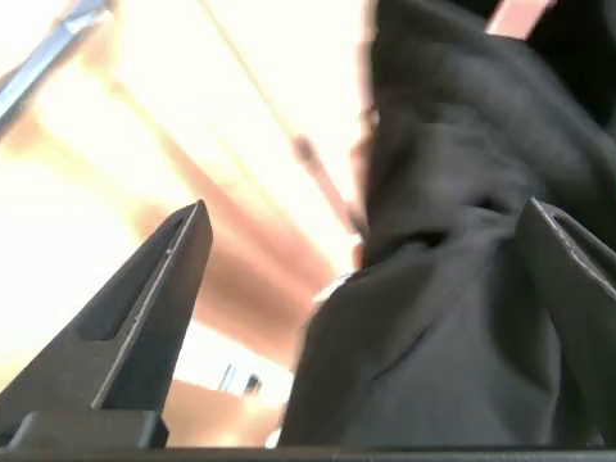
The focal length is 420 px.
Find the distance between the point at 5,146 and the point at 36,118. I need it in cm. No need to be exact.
5 cm
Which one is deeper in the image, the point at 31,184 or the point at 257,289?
the point at 257,289
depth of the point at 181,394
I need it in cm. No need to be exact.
91 cm
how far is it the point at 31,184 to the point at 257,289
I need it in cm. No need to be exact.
60 cm
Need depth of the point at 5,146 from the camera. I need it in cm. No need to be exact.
54 cm
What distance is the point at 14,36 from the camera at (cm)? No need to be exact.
53 cm
